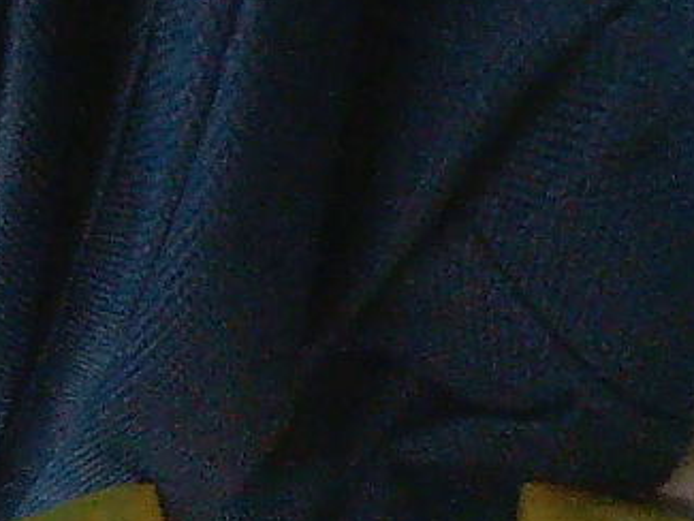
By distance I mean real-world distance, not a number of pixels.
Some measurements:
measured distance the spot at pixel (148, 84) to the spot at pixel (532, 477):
2 inches
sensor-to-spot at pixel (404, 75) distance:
3 inches
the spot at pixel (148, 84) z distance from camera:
3 inches
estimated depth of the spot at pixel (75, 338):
4 inches
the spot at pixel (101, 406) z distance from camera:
4 inches
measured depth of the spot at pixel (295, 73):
3 inches
